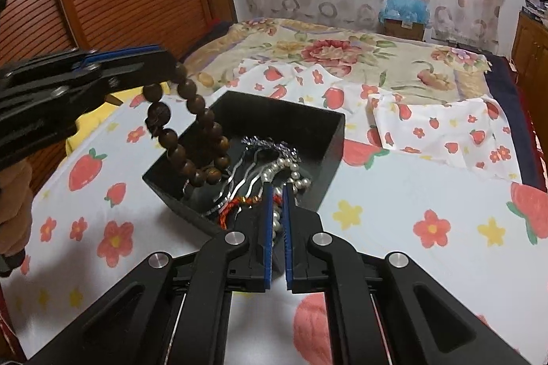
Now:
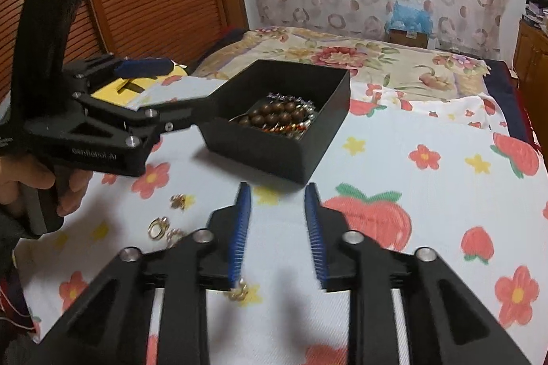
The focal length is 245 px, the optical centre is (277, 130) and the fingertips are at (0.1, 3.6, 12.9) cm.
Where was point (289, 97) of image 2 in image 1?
[268, 142]
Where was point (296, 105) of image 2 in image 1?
[277, 159]
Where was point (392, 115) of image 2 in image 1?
[394, 164]
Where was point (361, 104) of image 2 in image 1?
[358, 147]
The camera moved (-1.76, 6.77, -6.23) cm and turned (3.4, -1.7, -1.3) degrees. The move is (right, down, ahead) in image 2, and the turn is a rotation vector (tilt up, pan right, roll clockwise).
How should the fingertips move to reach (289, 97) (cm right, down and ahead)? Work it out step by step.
In image 1: (268, 142)
Lens distortion: small
Without the rotation = (268, 142) rotated by (-3.4, 1.7, 1.3) degrees = (275, 156)
Disparity in y = 156 - 97 = 59 px
Pixels from centre = 156 - 130 = 26 px
Depth = (focal length * move down - pixels from centre * move ahead) / disparity = (245 * 6.77 - 26 * (-6.23)) / 59 = (1658.65 - (-161.98)) / 59 = 1820.63 / 59 = 30.9 cm
Right of the camera = (x - centre x) * depth / focal length = (289 - 277) * 30.9 / 245 = 1.5 cm
Down from the camera = (y - centre y) * depth / focal length = (97 - 130) * 30.9 / 245 = -4.2 cm
Offset = (right, down, depth) - fingertips = (1.5, -4.2, 30.9) - (0.1, 3.6, 12.9) = (1.4, -7.8, 18.0) cm
Between the fingers? no
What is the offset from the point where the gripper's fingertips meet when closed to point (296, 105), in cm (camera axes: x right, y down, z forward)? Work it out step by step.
In image 1: (277, 159)
Lens distortion: small
Without the rotation = (277, 159) rotated by (-3.4, 1.7, 1.3) degrees = (283, 174)
Disparity in y = 174 - 105 = 69 px
Pixels from centre = 174 - 130 = 44 px
Depth = (focal length * move down - pixels from centre * move ahead) / disparity = (245 * 6.77 - 44 * (-6.23)) / 69 = (1658.65 - (-274.12)) / 69 = 1932.77 / 69 = 28.0 cm
Right of the camera = (x - centre x) * depth / focal length = (296 - 277) * 28.0 / 245 = 2.2 cm
Down from the camera = (y - centre y) * depth / focal length = (105 - 130) * 28.0 / 245 = -2.9 cm
Offset = (right, down, depth) - fingertips = (2.2, -2.9, 28.0) - (0.1, 3.6, 12.9) = (2.1, -6.5, 15.1) cm
Between the fingers? no
